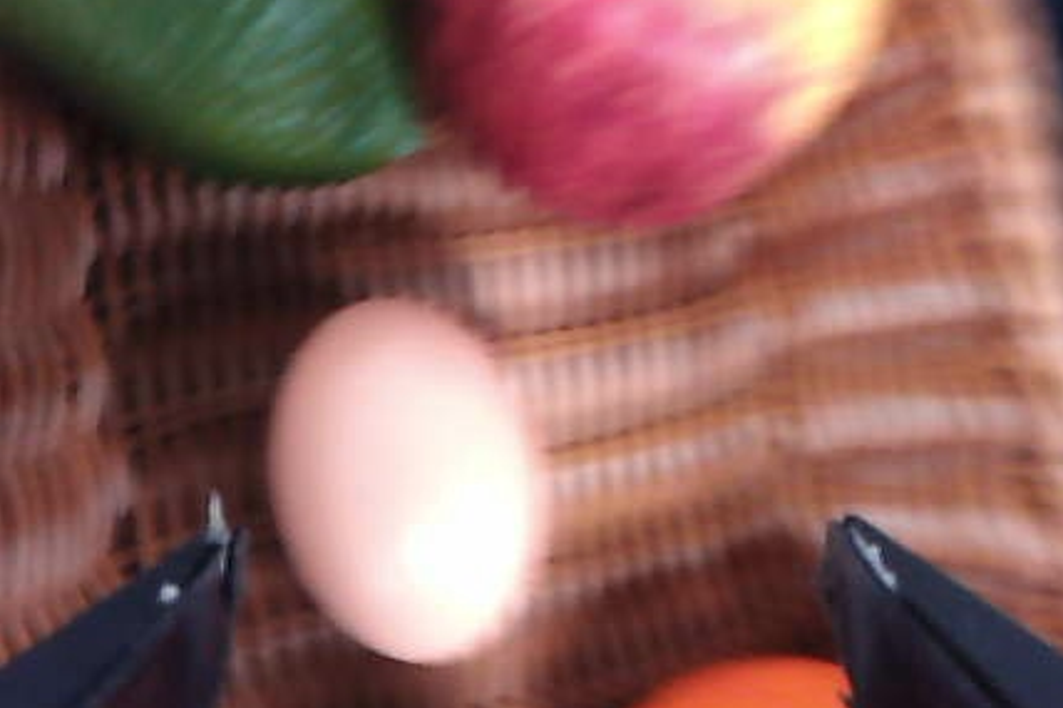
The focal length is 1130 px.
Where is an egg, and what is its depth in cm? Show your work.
Position in the image: (406, 465)
Edges: (325, 322), (481, 643)
Apparent span = √((481 - 325)² + (643 - 322)²) = 357 px
Physical span ≈ 5.7 cm
Distance from the camera = focal length × physical span / apparent span = 1130 × 5.7 / 357 = 18.0 cm
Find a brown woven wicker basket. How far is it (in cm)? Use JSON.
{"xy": [26, 334], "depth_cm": 18.4}
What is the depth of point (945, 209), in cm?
20.0
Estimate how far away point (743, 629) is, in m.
0.23
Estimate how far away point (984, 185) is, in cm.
19.3
